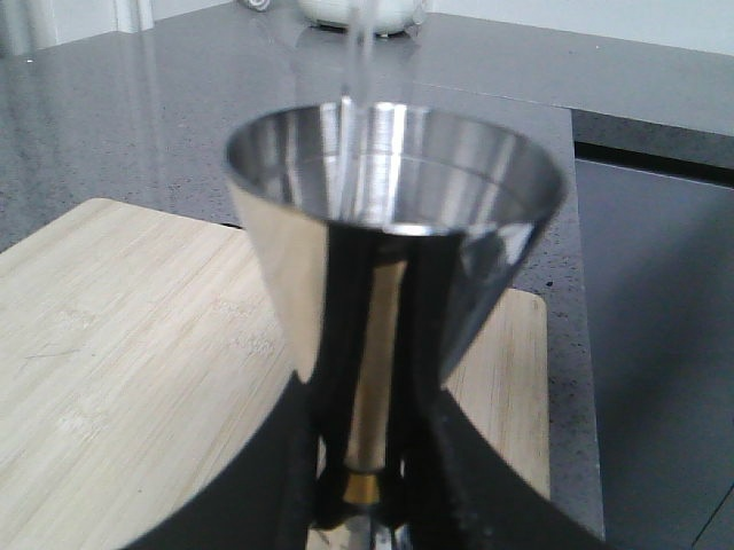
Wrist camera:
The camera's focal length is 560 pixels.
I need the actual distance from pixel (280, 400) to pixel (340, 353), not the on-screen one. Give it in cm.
Around 2.1 cm
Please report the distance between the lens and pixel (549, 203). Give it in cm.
Around 8.7 cm
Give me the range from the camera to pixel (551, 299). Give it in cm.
Around 33.4 cm
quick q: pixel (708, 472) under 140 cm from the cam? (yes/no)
Yes
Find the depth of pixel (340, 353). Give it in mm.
Around 73 mm
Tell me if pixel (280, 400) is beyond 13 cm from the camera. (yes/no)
No
